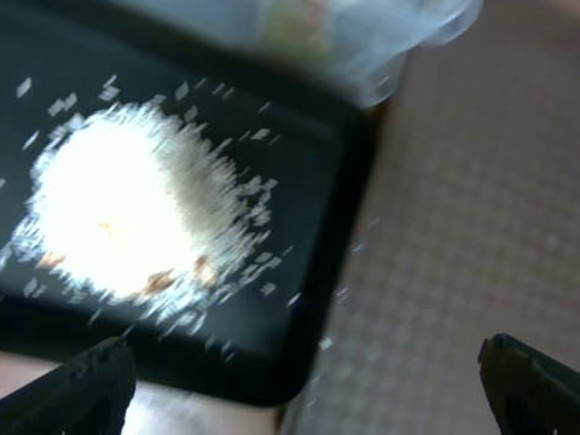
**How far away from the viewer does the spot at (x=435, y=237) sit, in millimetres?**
Approximately 287 mm.

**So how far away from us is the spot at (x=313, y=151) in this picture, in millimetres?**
Looks like 267 mm.

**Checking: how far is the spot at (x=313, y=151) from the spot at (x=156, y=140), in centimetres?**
Best guess: 10.1 cm.

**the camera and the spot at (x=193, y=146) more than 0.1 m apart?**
Yep.

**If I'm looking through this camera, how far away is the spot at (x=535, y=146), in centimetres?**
That's 30.8 cm.

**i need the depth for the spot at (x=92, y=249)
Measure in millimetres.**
It's roughly 234 mm from the lens.

